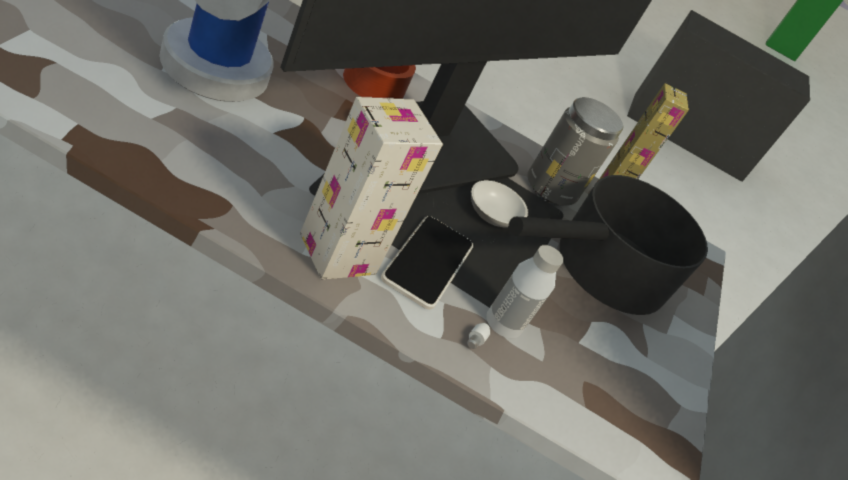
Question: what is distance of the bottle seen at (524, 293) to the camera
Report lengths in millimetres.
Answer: 945 mm

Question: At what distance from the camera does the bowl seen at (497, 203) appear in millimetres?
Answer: 1164 mm

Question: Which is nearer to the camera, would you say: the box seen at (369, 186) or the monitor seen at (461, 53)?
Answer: The box

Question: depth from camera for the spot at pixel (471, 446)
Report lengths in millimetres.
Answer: 1649 mm

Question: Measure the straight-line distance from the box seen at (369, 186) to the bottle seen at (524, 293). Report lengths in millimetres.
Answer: 218 mm

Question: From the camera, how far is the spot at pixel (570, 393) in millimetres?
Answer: 967 mm

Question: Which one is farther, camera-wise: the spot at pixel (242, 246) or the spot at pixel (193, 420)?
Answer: The spot at pixel (193, 420)

